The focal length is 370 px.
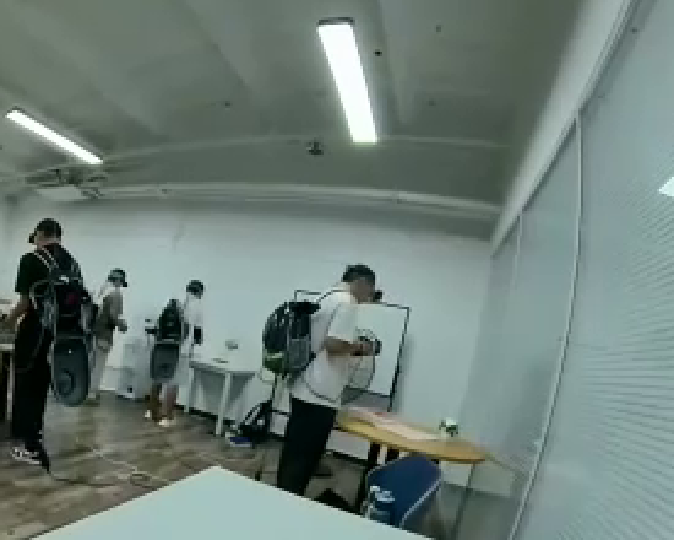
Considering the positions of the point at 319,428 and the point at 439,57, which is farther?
the point at 439,57

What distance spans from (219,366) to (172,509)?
3.436 metres

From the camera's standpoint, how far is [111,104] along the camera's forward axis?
4.045 m

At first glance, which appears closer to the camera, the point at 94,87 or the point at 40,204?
the point at 94,87

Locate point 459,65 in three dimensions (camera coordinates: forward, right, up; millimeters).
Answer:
(3221, 1088, 1793)

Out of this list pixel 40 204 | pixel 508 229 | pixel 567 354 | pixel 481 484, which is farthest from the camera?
pixel 40 204

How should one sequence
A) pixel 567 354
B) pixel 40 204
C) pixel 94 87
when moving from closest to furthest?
pixel 567 354
pixel 94 87
pixel 40 204

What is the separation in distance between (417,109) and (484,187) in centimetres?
109.0

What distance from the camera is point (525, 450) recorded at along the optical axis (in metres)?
1.456

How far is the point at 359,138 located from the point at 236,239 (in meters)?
2.157

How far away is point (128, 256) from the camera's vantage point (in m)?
4.878

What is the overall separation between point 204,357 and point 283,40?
3.488 m

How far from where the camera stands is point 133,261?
4842 mm

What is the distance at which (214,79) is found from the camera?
12.451ft

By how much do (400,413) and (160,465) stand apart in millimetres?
2400

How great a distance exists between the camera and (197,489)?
0.664 m

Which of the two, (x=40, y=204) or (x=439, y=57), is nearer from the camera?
(x=439, y=57)

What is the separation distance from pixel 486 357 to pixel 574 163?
1743mm

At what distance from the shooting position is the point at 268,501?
2.308 ft

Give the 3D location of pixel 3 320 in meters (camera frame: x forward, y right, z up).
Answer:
(2.095, -2.493, -0.235)

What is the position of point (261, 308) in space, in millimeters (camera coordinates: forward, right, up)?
(4267, -880, -428)

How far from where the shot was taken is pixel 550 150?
6.943 ft

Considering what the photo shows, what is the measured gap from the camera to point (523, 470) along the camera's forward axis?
4.585ft
